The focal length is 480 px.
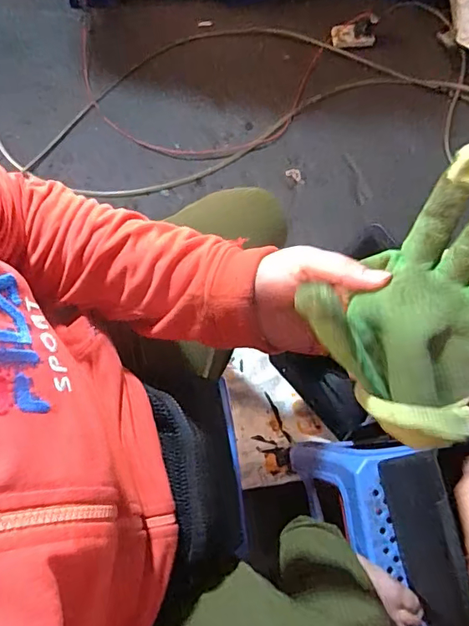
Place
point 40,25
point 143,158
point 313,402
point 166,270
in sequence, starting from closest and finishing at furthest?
1. point 166,270
2. point 313,402
3. point 143,158
4. point 40,25

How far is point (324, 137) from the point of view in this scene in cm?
121.2

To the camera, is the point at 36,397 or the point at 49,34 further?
the point at 49,34

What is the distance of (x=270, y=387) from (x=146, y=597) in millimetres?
716

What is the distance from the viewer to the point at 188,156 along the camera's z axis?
3.920 feet

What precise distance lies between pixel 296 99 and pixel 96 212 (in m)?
1.129

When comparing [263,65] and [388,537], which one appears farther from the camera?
[263,65]

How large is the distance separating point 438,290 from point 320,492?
2.671ft

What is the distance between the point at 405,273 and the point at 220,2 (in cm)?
128.4

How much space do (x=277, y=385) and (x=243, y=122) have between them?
686mm

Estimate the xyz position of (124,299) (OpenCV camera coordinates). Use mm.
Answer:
(-88, -11, 370)

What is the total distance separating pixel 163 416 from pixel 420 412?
209mm

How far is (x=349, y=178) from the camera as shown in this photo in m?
1.217

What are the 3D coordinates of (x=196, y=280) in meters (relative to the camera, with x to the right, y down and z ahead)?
(-0.028, -0.023, 0.344)

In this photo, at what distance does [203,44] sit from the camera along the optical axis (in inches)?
52.21

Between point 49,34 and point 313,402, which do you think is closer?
point 313,402

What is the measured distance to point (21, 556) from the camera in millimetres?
194

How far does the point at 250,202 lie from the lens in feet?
1.933

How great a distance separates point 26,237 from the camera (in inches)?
13.95

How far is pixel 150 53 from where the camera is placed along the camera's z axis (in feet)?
4.391

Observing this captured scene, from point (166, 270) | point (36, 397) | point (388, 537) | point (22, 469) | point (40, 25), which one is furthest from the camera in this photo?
point (40, 25)

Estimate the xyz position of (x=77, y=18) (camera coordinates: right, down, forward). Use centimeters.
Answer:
(-44.2, -81.8, 132.2)

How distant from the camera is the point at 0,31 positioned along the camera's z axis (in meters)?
1.335
